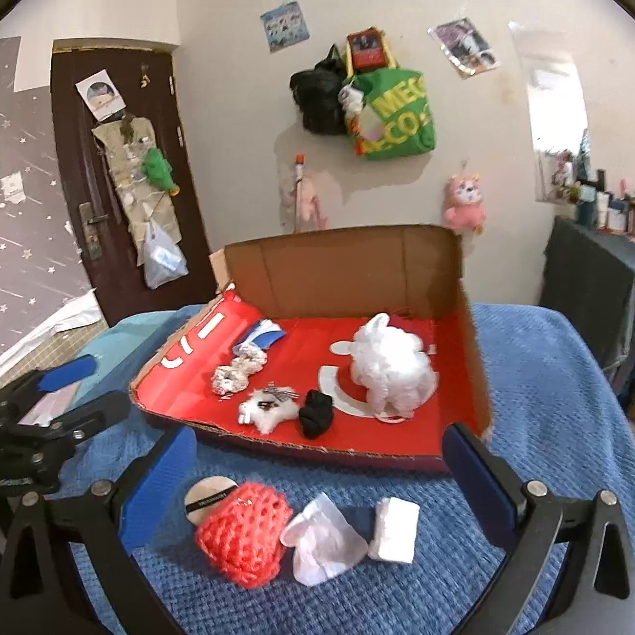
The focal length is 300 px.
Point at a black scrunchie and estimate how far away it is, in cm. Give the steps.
Pixel: (316, 413)
Edges: (305, 437), (326, 394)
Size in the image = √((326 − 305)² + (437 − 394)²) = 48 px
Actual size ≈ 4.5 cm
Distance from the camera = focal length × actual size ÷ size in the image = 300 × 4.5 ÷ 48 = 28.1 cm
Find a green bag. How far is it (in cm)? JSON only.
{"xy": [391, 117], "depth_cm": 86.2}
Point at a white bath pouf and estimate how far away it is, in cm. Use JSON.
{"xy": [393, 369], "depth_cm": 25.2}
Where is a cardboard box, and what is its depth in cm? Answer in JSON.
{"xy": [347, 264], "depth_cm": 41.3}
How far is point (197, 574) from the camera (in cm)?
16.7
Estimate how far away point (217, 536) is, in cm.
15.8
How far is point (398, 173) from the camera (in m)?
1.12
